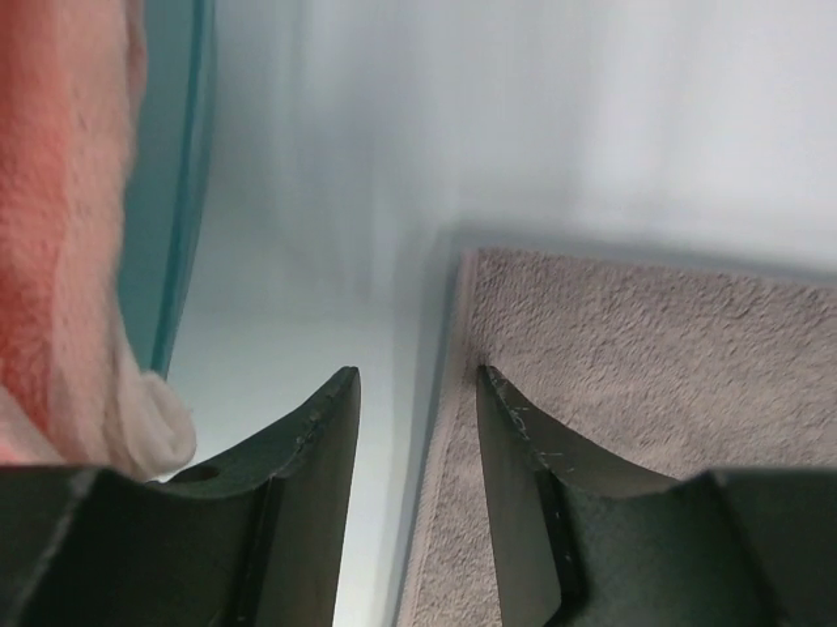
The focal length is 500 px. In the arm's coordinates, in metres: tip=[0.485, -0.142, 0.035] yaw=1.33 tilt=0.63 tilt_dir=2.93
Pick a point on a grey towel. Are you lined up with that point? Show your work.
Grey towel: at (689, 371)
Going straight down, the gripper lands at: (413, 357)
Error right in the image ~ 0.087 m
Error up in the image ~ -0.003 m
Image right, in the arm's axes = (cos(yaw), sin(yaw)) = (cos(1.33), sin(1.33)) = (0.238, 0.971)
Image up, in the arm's axes = (-sin(yaw), cos(yaw)) = (-0.971, 0.238)
Move = error right * image right + error up * image up = 0.087 * (0.238, 0.971) + (-0.003) * (-0.971, 0.238) = (0.024, 0.084) m
Target = tip + move = (0.485, -0.142) + (0.024, 0.084) = (0.509, -0.058) m
Distance to move = sqrt(0.024**2 + 0.084**2) = 0.087 m
Lined up (within 0.02 m)? 0.087 >= 0.02, so no
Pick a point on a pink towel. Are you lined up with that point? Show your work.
Pink towel: at (80, 404)
Going straight down, the gripper lands at: (413, 357)
Error right in the image ~ -0.044 m
Error up in the image ~ 0.025 m, after correcting for the viewing angle (in raw pixels, the point is below the landing spot)
Image right, in the arm's axes = (cos(yaw), sin(yaw)) = (cos(1.33), sin(1.33)) = (0.238, 0.971)
Image up, in the arm's axes = (-sin(yaw), cos(yaw)) = (-0.971, 0.238)
Move = error right * image right + error up * image up = -0.044 * (0.238, 0.971) + 0.025 * (-0.971, 0.238) = (-0.035, -0.037) m
Target = tip + move = (0.485, -0.142) + (-0.035, -0.037) = (0.450, -0.179) m
Distance to move = sqrt((-0.035)**2 + (-0.037)**2) = 0.051 m
Lined up (within 0.02 m)? 0.051 >= 0.02, so no
